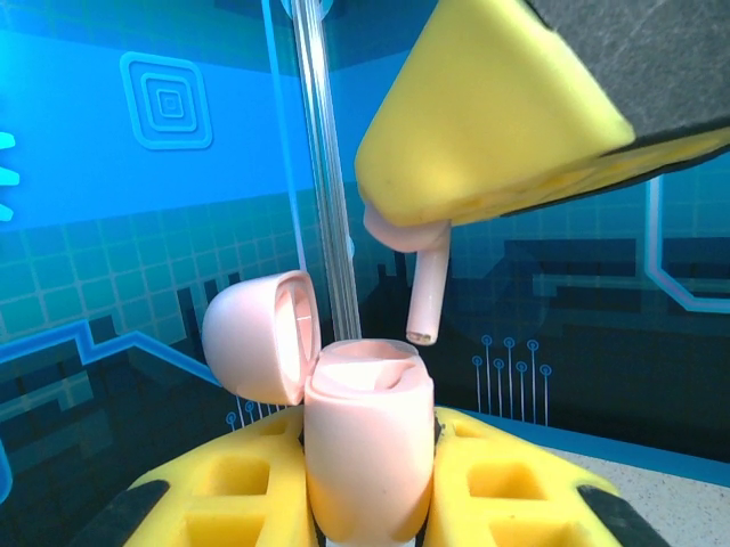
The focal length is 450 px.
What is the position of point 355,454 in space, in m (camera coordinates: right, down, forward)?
(-0.001, 0.027, 0.065)

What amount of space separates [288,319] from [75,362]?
513 mm

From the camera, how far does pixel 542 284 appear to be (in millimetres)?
658

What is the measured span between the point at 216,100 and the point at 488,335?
0.549 metres

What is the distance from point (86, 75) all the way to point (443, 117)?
22.26 inches

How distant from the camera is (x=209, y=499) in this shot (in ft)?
0.207

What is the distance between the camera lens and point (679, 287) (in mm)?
563

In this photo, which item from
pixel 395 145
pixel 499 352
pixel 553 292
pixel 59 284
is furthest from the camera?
pixel 499 352

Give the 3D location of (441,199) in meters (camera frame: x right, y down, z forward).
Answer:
(0.012, -0.012, 0.072)

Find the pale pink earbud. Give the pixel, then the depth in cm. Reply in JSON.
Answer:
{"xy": [424, 291], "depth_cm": 8.4}

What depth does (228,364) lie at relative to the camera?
7.9 cm

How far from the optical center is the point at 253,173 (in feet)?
2.262

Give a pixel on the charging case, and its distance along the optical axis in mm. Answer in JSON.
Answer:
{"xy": [365, 457], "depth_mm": 65}

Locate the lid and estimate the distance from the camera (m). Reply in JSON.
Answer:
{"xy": [257, 335], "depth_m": 0.077}

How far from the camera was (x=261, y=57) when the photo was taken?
696 millimetres

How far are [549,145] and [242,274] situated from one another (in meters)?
0.648

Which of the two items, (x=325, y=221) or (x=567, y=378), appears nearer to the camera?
(x=567, y=378)

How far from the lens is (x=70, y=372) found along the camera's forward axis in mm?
480

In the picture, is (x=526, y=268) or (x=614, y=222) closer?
(x=614, y=222)

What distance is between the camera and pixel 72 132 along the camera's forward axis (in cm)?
47.9
